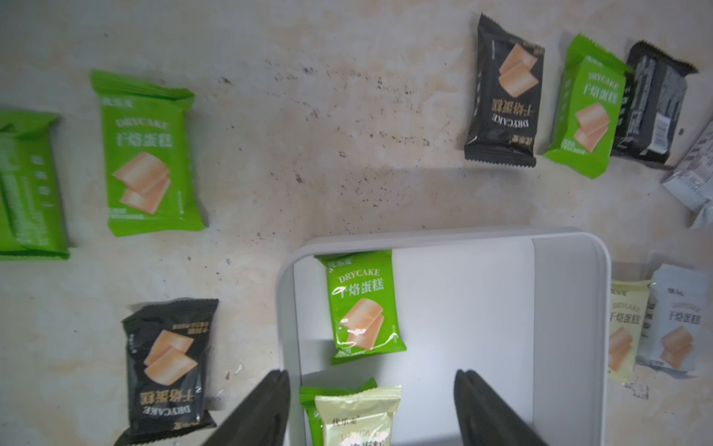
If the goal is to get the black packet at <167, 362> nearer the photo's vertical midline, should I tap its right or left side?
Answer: left
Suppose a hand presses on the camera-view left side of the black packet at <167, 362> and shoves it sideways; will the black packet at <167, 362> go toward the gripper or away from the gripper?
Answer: toward the gripper
